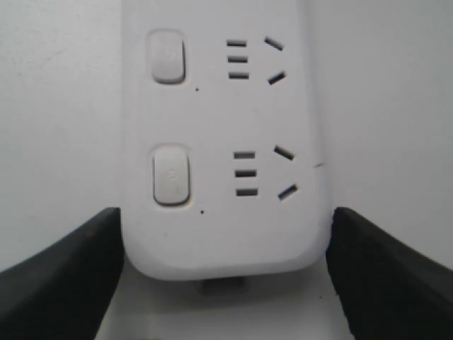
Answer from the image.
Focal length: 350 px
1. displacement to the switch at x=170, y=162, fingertip origin, gripper axes
Reply in plain English.
1.9 cm to the left, 2.9 cm up and 0.5 cm forward, gripper frame.
